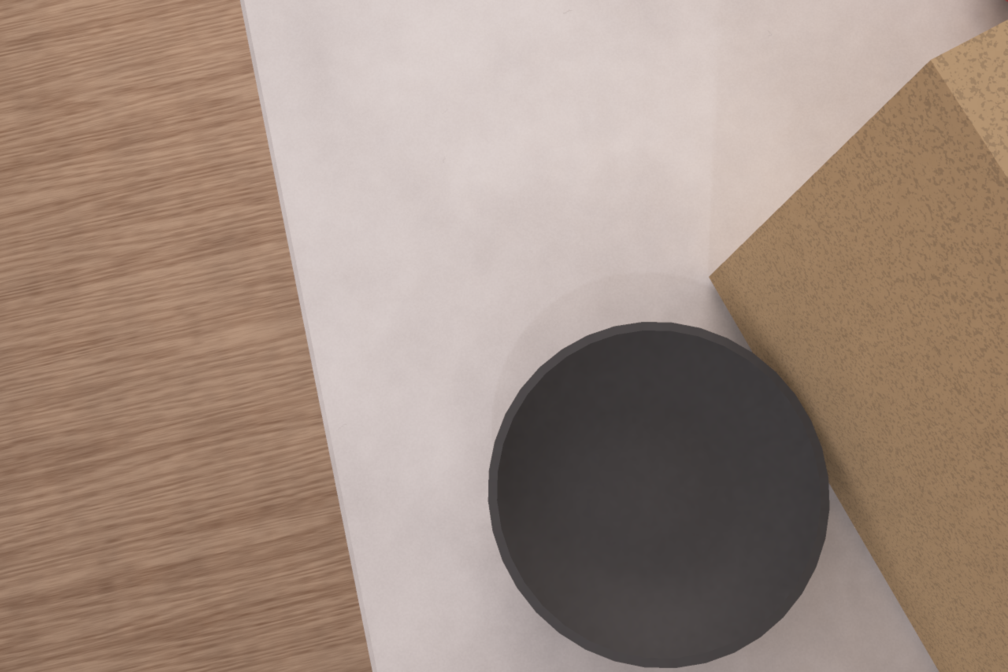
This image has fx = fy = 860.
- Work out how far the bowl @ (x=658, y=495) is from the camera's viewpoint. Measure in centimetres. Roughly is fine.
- 31 cm or so.
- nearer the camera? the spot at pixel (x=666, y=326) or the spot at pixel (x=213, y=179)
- The nearer one is the spot at pixel (x=666, y=326).
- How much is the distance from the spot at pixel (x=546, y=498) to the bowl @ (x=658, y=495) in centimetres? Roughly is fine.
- Straight line: 4 cm.
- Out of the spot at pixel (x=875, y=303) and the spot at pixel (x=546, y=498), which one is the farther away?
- I think the spot at pixel (x=546, y=498).
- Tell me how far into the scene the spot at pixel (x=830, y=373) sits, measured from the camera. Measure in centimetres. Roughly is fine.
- The depth is 26 cm.
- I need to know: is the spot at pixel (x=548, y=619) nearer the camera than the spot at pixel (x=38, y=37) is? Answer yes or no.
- Yes
